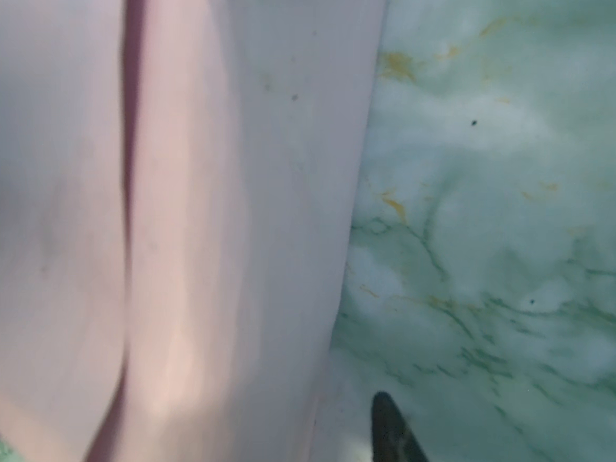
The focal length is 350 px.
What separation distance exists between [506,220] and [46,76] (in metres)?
0.111

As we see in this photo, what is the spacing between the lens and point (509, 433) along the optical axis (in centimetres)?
9.7

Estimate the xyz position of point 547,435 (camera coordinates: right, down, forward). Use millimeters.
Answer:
(62, 50, 93)

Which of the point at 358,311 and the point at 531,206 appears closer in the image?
the point at 531,206

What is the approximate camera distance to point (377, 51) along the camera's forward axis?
11.2 centimetres

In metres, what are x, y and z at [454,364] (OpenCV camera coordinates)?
(0.043, 0.036, 0.103)

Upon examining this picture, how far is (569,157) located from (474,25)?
0.044 m

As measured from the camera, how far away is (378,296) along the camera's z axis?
0.371 feet

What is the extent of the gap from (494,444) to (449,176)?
71mm

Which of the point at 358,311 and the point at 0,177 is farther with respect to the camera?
the point at 358,311

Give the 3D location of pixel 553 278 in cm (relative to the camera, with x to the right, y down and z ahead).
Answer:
(6.4, 1.1, 9.1)

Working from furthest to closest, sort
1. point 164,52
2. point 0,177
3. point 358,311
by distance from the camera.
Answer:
point 358,311 > point 0,177 > point 164,52

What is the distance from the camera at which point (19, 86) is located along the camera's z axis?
0.230 feet

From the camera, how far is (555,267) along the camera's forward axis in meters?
0.091

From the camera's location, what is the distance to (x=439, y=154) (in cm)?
10.4

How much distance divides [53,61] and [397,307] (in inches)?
4.01

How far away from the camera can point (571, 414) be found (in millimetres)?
90

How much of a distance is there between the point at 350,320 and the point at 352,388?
0.021m

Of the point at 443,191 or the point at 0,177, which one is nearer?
the point at 0,177

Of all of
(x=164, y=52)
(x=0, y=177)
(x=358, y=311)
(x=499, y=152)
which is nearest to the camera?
(x=164, y=52)

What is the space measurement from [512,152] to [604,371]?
0.056 m

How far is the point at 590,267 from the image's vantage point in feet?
0.287

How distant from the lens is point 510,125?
0.095 meters
